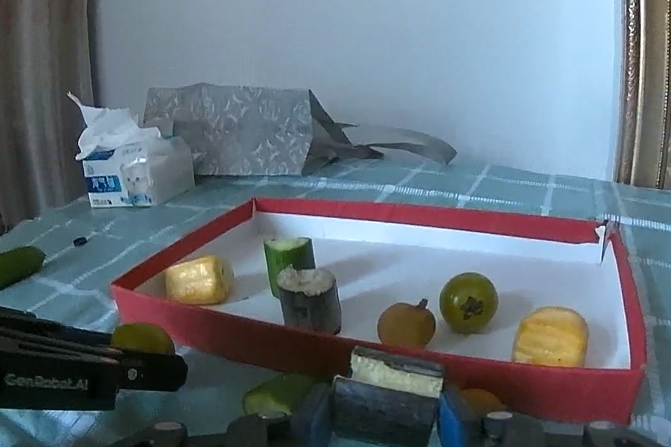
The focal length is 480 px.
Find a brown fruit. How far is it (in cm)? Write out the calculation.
Location: (404, 324)
Edge pixels: (376, 329), (436, 321)
Span in pixels = √((436 − 376)² + (329 − 321)²) = 61 px
Real span ≈ 3.2 cm
Distance from the camera = focal length × real span ÷ span in pixels = 480 × 3.2 ÷ 61 = 25.2 cm
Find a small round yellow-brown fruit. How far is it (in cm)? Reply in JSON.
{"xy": [552, 336], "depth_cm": 23.0}
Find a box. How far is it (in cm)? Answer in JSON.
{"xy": [149, 172], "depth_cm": 52.3}
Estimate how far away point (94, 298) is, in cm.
32.9
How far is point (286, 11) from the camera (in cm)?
81.4
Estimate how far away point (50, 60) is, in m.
0.867
